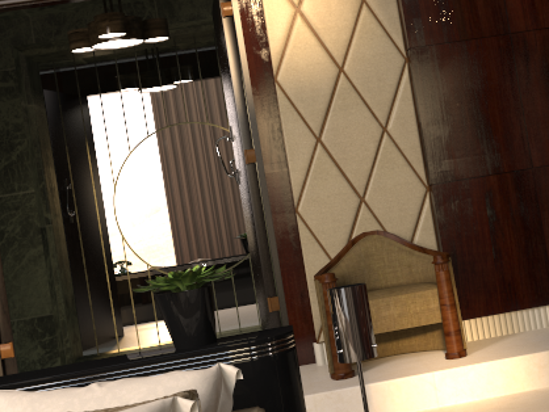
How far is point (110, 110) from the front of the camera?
279 inches

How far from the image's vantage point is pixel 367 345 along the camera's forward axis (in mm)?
2803

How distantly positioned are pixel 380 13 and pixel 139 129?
7.65ft

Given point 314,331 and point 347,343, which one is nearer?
point 347,343

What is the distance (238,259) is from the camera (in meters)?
7.07

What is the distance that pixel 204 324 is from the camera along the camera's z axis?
2998 mm

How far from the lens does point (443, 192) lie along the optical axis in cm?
507

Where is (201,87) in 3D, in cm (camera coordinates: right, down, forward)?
(-43, -72, 709)

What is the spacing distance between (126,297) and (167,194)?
2.13ft

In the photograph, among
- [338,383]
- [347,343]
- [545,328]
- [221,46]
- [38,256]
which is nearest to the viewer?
[347,343]

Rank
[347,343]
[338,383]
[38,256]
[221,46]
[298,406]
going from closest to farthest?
[347,343], [298,406], [338,383], [221,46], [38,256]

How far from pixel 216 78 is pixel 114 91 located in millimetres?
600

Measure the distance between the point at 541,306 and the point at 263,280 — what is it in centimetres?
126

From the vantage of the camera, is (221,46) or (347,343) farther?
(221,46)

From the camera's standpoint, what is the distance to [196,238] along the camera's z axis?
7073 mm

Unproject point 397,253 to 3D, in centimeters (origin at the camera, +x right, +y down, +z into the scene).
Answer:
(53, 21, 500)

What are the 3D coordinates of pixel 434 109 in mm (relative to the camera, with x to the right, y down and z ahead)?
(699, -424, 5068)

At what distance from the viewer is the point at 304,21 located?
5168mm

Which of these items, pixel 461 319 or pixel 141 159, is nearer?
pixel 461 319

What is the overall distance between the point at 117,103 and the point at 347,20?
7.54ft

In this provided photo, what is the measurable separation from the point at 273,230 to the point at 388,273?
601 millimetres

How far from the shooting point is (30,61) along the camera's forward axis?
23.0 ft

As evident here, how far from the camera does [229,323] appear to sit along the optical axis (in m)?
7.07
